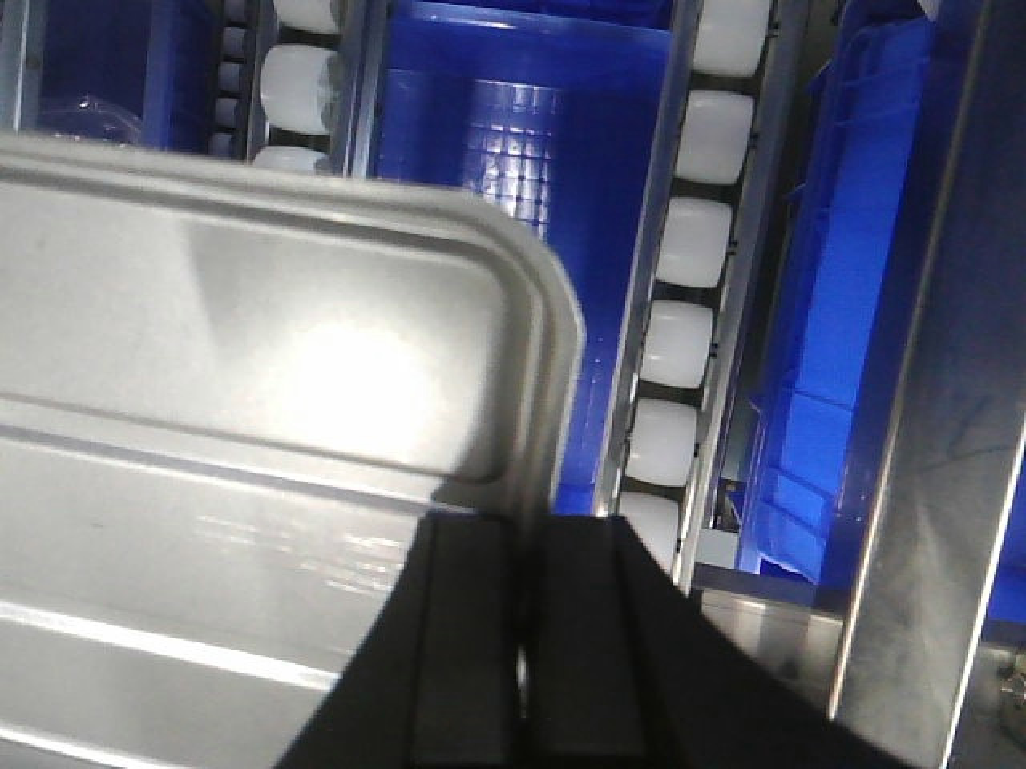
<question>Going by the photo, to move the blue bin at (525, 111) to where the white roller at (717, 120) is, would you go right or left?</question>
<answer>Right</answer>
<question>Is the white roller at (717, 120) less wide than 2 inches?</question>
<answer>Yes</answer>
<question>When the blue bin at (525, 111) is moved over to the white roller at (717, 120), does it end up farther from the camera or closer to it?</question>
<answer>Closer</answer>
